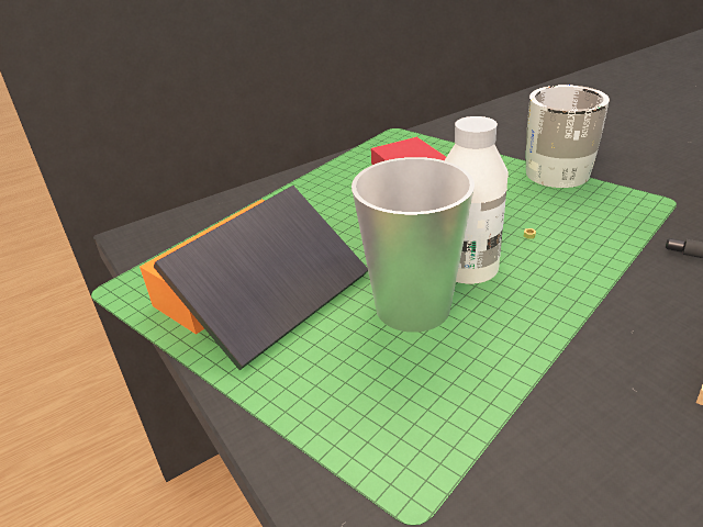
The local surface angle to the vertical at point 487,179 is 28°.
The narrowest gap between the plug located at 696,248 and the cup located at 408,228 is 0.20 m.
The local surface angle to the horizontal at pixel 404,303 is 83°.
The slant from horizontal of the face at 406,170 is 83°.
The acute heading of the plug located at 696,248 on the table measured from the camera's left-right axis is 28°.
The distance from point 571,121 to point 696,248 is 0.16 m.
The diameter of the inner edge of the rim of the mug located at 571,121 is 0.06 m.
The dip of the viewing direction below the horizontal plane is 35°.
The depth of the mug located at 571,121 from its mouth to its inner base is 0.08 m.
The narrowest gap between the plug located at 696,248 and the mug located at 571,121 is 0.12 m.
